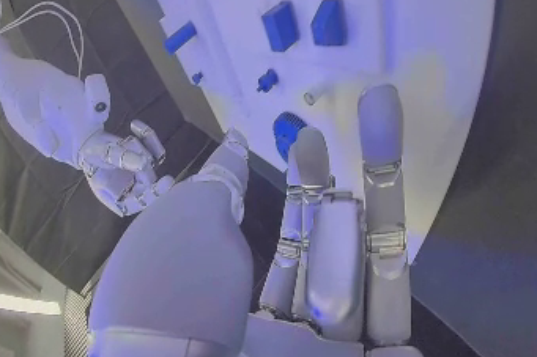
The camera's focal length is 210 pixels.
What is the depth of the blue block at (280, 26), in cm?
11.0
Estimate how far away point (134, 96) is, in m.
1.026
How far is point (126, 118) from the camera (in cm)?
103.7
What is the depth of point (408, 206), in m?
0.147
